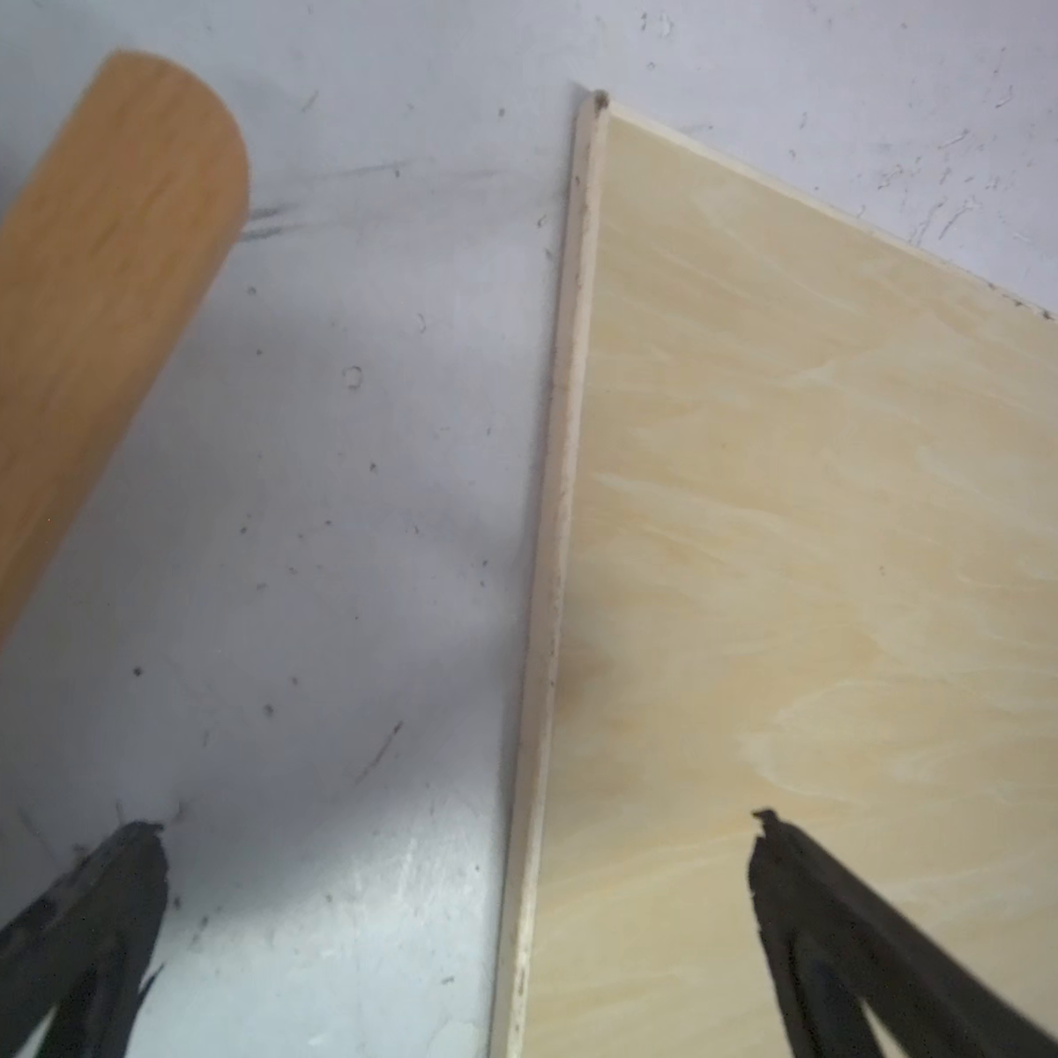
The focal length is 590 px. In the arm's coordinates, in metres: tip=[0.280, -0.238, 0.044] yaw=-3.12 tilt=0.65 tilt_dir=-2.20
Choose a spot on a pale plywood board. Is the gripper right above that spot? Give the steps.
Pale plywood board: at (918, 595)
Going straight down, the gripper lands at: (419, 798)
Gap right in the picture ≈ 0.156 m
Gap up in the picture ≈ 0.032 m
Picture right, in the arm's axes = (cos(yaw), sin(yaw)) = (cos(-3.12), sin(-3.12)) = (-1.000, -0.022)
Picture up, in the arm's axes = (-sin(yaw), cos(yaw)) = (0.022, -1.000)
Move = gap right · picture right + gap up · picture up = 0.156 · (-1.000, -0.022) + 0.032 · (0.022, -1.000) = (-0.155, -0.035) m
Target = tip + move = (0.280, -0.238) + (-0.155, -0.035) = (0.125, -0.273) m
Distance to move = √((-0.155)² + (-0.035)²) = 0.159 m
Lined up (within 0.02 m)? 0.159 ≥ 0.02, so no
